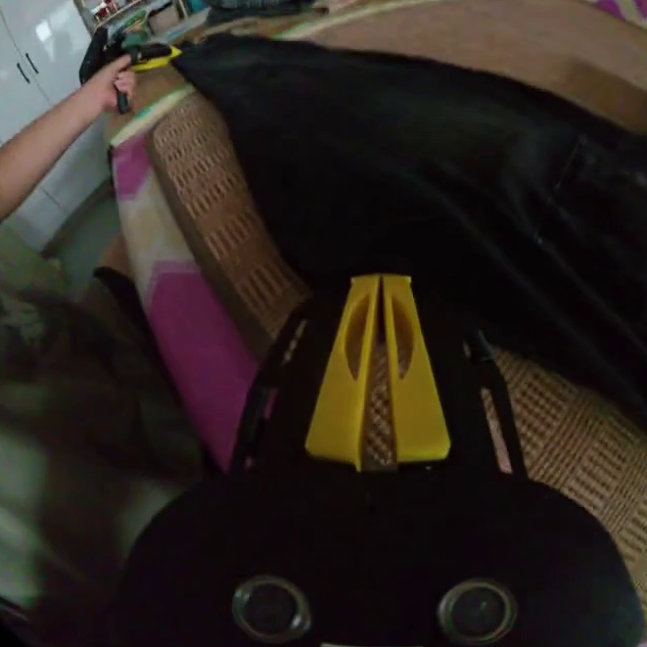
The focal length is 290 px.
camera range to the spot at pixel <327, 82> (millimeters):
313
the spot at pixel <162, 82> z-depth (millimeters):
500
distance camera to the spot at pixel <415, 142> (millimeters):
227
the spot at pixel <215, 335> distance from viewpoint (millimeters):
241
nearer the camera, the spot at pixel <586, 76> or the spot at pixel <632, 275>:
spot at pixel <632, 275>
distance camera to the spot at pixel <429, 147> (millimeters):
220
